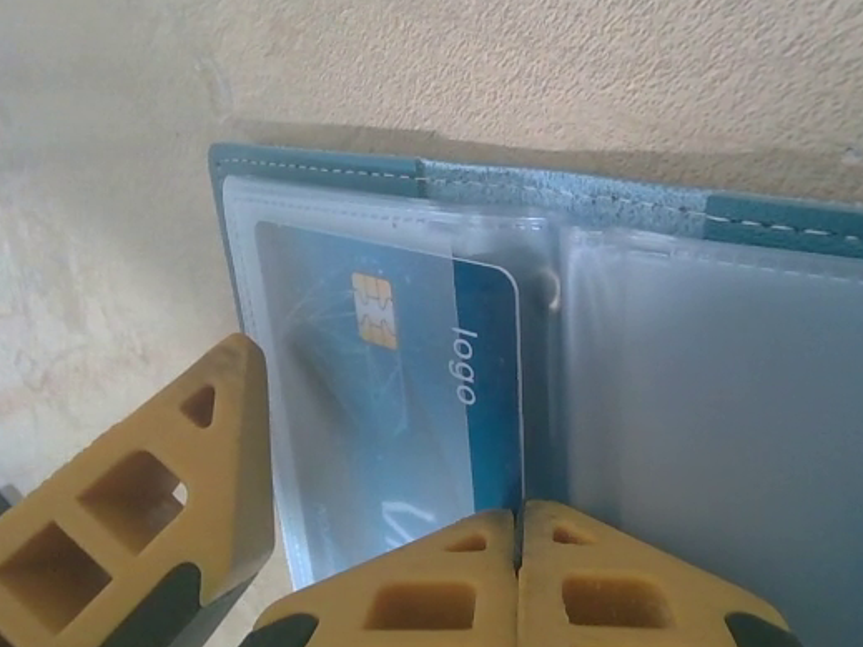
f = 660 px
* **the blue credit card @ column 388, row 390 position wrt fingertips:** left 0.02 m, then up 0.01 m, then forward 0.02 m
* **lateral correction for the holder @ column 820, row 439:** right
* **tool-frame up/down offset to the holder @ column 820, row 439:** up 0.03 m
